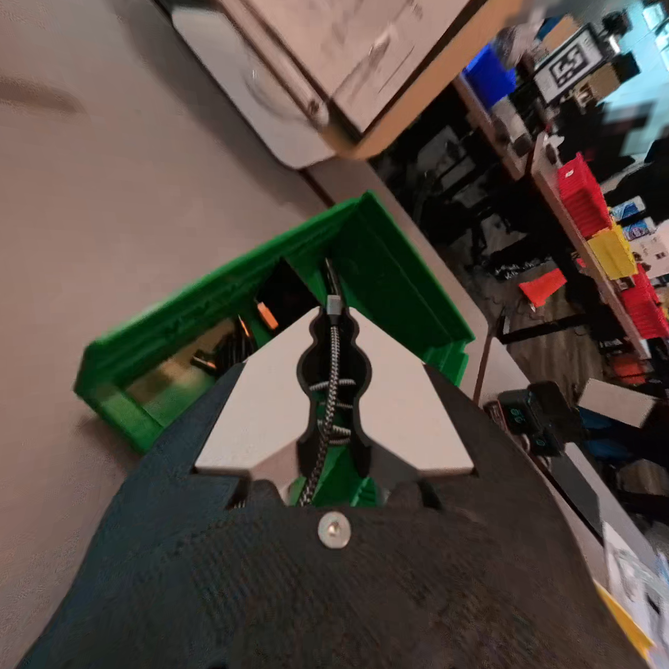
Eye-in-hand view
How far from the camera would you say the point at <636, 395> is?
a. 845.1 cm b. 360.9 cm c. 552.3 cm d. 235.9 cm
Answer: d
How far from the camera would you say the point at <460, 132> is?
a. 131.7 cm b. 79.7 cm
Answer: a
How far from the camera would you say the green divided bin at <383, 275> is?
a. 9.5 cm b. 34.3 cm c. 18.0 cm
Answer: b
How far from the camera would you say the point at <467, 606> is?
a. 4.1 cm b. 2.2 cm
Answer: a
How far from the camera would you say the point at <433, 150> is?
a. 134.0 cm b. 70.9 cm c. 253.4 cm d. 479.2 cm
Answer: c
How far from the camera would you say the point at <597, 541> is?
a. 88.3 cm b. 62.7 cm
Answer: b
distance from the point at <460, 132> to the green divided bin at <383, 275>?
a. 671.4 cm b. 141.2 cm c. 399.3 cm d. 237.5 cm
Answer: b
